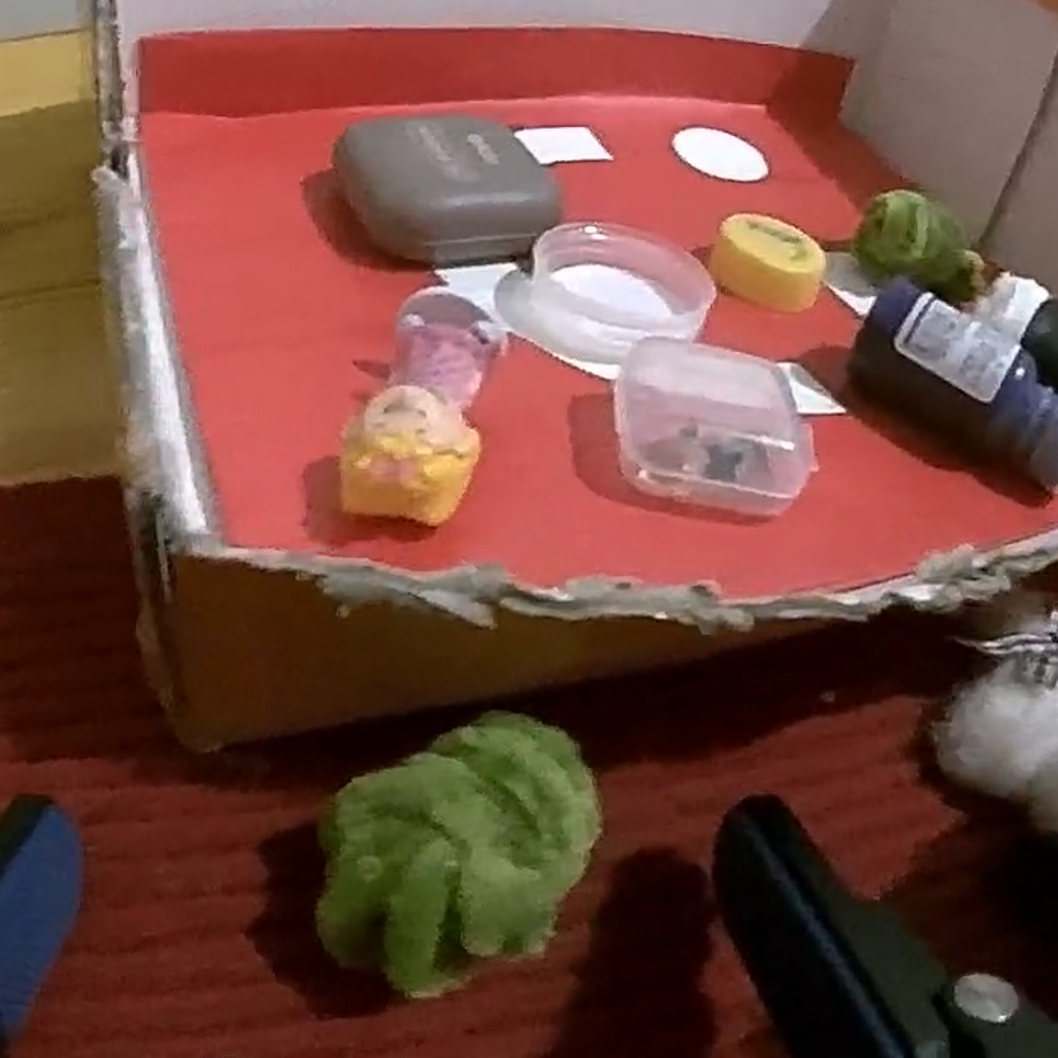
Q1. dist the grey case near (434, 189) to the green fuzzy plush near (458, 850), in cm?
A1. 15 cm

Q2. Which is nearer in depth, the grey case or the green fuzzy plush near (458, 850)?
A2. the green fuzzy plush

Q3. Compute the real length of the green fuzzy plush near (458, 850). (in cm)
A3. 4 cm

